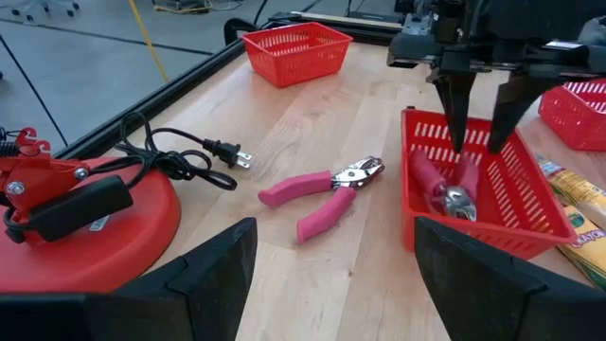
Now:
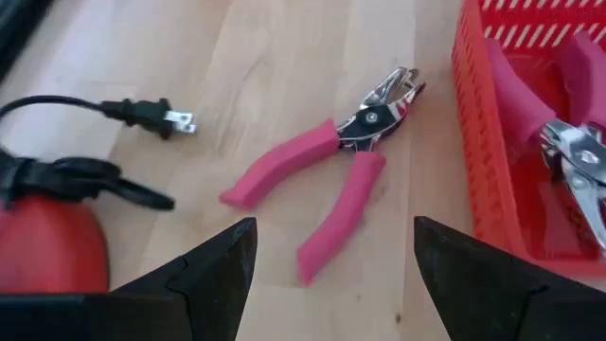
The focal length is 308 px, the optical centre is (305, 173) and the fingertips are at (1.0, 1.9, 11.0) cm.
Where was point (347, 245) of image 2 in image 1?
[326, 234]
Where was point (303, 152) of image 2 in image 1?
[309, 180]
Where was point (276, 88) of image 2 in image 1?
[300, 157]
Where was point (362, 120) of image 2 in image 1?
[346, 174]
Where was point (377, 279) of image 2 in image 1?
[341, 253]
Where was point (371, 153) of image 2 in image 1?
[348, 188]
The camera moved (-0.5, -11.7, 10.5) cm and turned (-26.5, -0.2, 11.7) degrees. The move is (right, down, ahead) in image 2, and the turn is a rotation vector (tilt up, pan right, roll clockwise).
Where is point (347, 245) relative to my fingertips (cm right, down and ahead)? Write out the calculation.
Same point in image 1: (326, 234)
Lens distortion: small
Corrected for the turn = (326, 234) rotated by (26.5, 0.2, -11.7) degrees = (325, 84)
Parallax in y = 84 - 245 = -161 px
Pixels from centre = 84 - 173 = -89 px
Depth = (focal length * move down - pixels from centre * move ahead) / parallax = (308 * (-11.7) - (-89) * 10.5) / (-161) = (-3603.6 - (-934.5)) / (-161) = -2669.1 / (-161) = 16.6 cm
Right of the camera = (x - centre x) * depth / focal length = (347 - 305) * 16.6 / 308 = 2.3 cm
Down from the camera = (y - centre y) * depth / focal length = (245 - 173) * 16.6 / 308 = 3.9 cm
From the fingertips = (right, down, depth) - fingertips = (2.3, 3.9, 16.6) - (1.0, 1.9, 11.0) = (1.3, 2.0, 5.6) cm
Between the fingers? no
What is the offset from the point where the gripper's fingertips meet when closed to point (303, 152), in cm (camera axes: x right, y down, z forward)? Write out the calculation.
Same point in image 1: (309, 180)
Lens distortion: small
Corrected for the turn = (309, 180) rotated by (26.5, 0.2, -11.7) degrees = (296, 28)
Parallax in y = 28 - 152 = -124 px
Pixels from centre = 28 - 173 = -145 px
Depth = (focal length * move down - pixels from centre * move ahead) / parallax = (308 * (-11.7) - (-145) * 10.5) / (-124) = (-3603.6 - (-1522.5)) / (-124) = -2081.1 / (-124) = 16.8 cm
Right of the camera = (x - centre x) * depth / focal length = (303 - 305) * 16.8 / 308 = -0.1 cm
Down from the camera = (y - centre y) * depth / focal length = (152 - 173) * 16.8 / 308 = -1.1 cm
From the fingertips = (right, down, depth) - fingertips = (-0.1, -1.1, 16.8) - (1.0, 1.9, 11.0) = (-1.1, -3.0, 5.8) cm
Between the fingers? no
